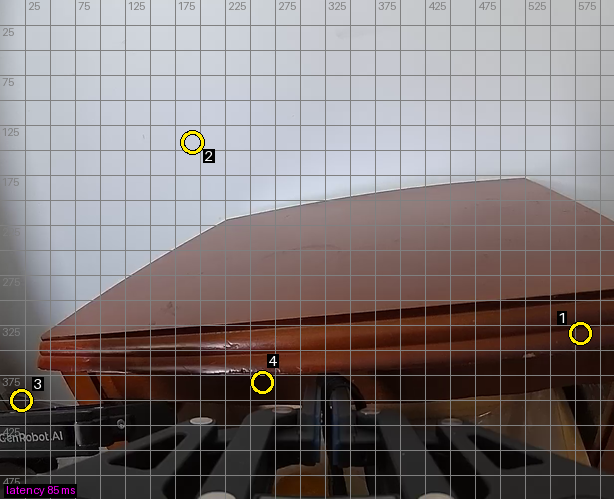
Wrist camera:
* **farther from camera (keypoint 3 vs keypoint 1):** keypoint 3
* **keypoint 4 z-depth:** 21 centimeters
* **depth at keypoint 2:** 61 centimeters
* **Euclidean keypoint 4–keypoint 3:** 145 centimeters
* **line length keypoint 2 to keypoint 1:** 61 centimeters
